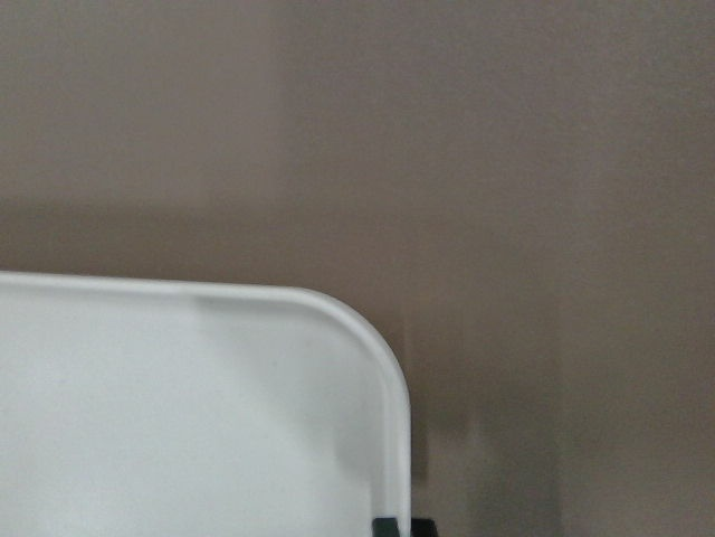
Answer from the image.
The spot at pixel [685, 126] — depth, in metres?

0.119 metres.

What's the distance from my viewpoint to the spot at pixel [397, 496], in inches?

5.6 inches.

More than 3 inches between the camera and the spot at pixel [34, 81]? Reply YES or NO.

YES.

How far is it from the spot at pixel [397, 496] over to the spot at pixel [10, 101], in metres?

0.195 metres.

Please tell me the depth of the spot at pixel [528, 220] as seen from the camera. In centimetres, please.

13.6 centimetres.

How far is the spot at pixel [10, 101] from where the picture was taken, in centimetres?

19.2 centimetres.

